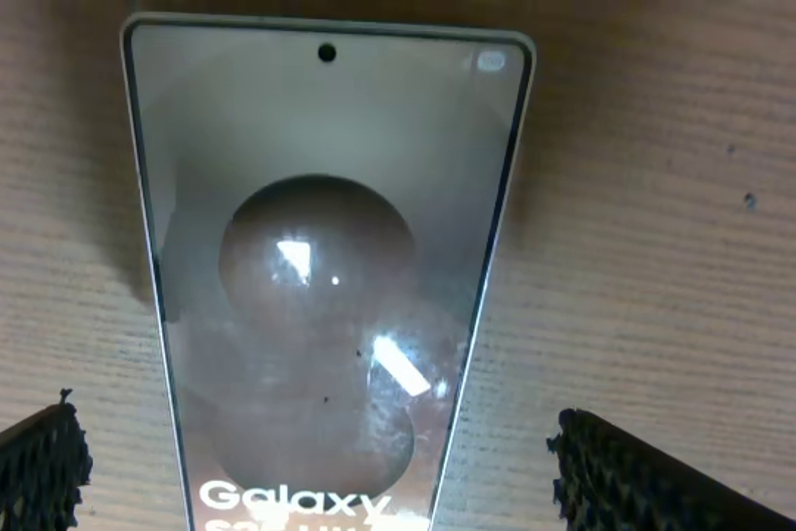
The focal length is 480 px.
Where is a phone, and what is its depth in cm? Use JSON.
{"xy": [326, 130], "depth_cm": 9.6}
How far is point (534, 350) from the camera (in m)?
0.13
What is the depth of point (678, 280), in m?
0.12
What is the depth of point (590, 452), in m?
0.09
